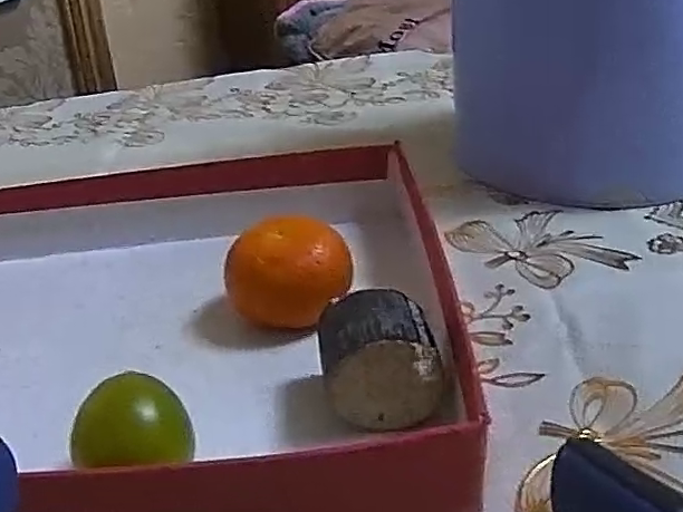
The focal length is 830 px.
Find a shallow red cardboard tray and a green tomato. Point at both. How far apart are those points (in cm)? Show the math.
Shallow red cardboard tray: at (30, 292), depth ≈ 35.5 cm
Green tomato: at (130, 423), depth ≈ 21.7 cm
Difference in the image plane ≈ 7.5 cm
Depth difference = 35.5 − 21.7 = 13.8 cm
Distance = √(difference in the image plane² + depth difference²) = √(7.5² + 13.8²) = 15.7 cm
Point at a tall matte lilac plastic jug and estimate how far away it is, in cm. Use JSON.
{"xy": [607, 26], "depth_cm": 34.0}
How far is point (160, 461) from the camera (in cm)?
21.4
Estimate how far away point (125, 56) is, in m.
1.226
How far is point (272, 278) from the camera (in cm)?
28.8
